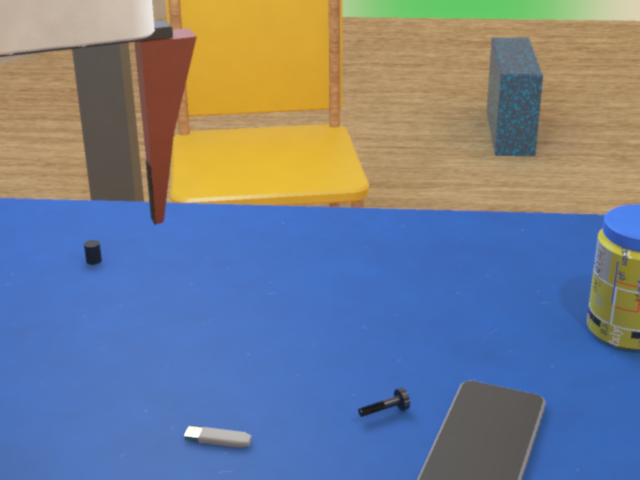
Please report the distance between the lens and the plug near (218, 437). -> about 81.1 cm
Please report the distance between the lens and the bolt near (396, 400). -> about 84.5 cm
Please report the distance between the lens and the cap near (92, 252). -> about 108.2 cm
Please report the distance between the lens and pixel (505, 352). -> about 93.0 cm
